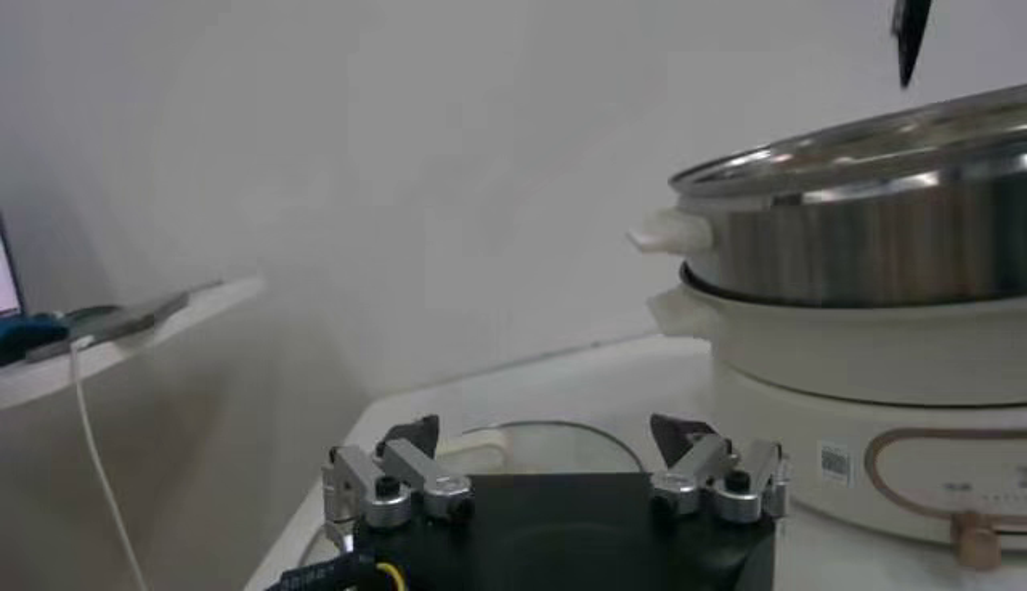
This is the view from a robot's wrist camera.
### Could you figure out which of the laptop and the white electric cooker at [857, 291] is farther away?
the laptop

